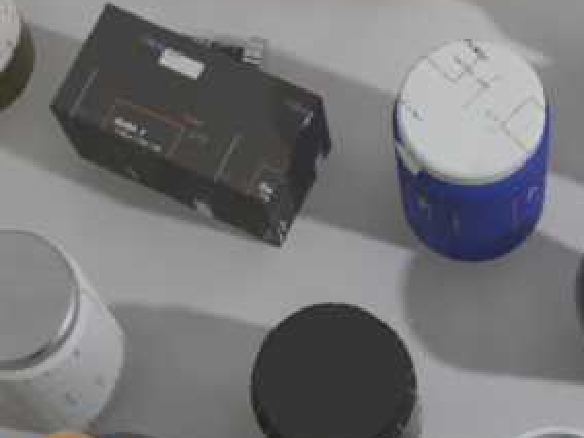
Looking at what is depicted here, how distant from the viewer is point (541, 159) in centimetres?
100.7

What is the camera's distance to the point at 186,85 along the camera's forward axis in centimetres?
107.1

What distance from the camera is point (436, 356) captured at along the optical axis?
109.6 centimetres

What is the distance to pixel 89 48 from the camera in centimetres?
108.3

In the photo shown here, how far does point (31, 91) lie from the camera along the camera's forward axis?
116.4cm

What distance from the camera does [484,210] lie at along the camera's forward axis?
1020 mm

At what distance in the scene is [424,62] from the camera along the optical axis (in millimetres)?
998
